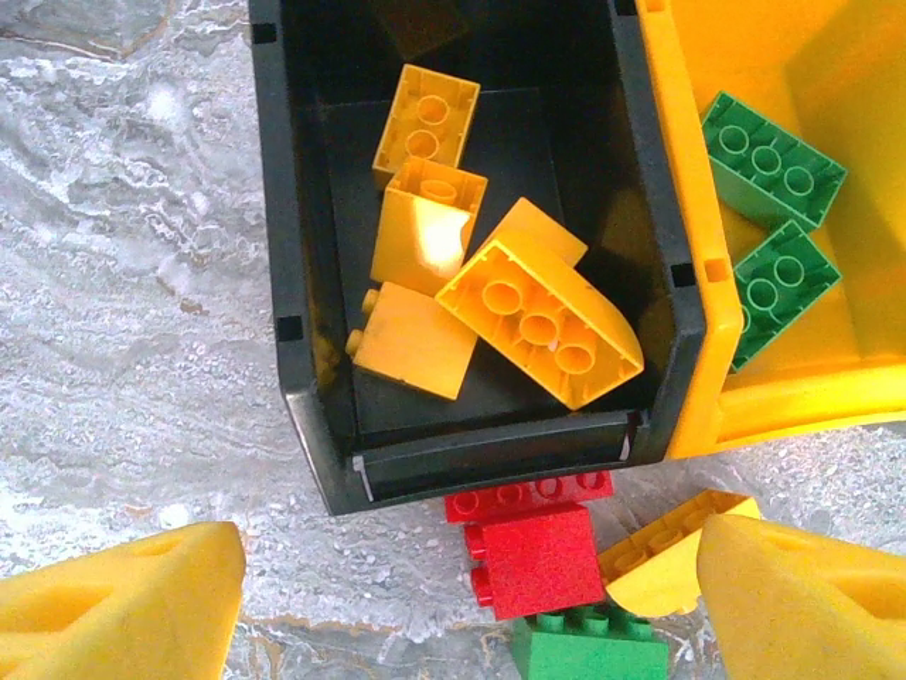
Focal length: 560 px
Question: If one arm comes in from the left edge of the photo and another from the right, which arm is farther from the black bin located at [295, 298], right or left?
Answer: Right

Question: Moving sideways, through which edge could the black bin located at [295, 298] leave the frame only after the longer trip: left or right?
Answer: Right

